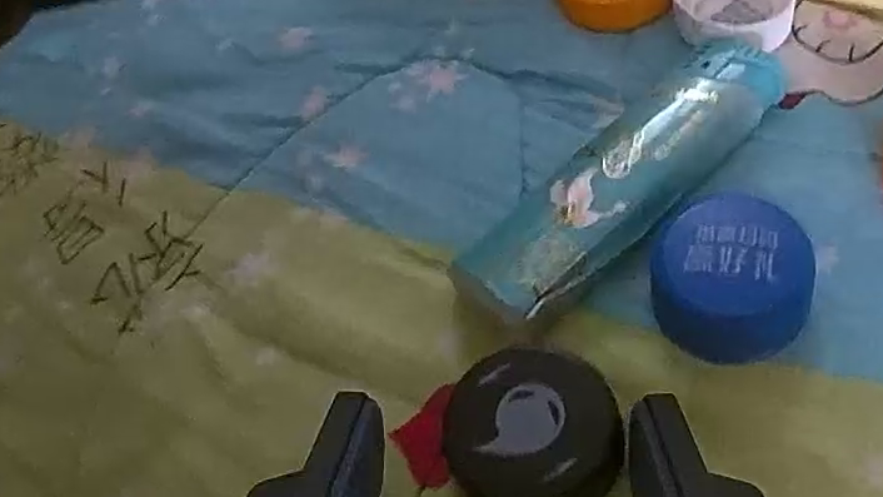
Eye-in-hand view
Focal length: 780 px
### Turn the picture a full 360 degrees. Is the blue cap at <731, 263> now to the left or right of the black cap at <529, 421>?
Right.

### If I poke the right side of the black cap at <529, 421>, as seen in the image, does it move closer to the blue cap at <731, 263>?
No.

